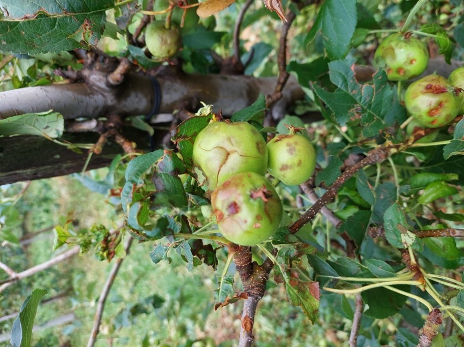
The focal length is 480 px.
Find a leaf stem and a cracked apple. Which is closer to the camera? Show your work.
Leaf stem: pixel (374, 286), depth ≈ 30.0 cm
Cracked apple: pixel (229, 151), depth ≈ 25.2 cm
Compare the depths: 25.2 < 30.0
Answer: cracked apple
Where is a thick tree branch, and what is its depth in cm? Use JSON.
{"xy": [337, 184], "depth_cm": 31.0}
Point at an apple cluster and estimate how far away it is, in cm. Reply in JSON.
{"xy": [246, 177], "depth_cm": 24.1}
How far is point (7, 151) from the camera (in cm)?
34.5
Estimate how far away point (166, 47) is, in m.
0.37
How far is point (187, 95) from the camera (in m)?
0.43
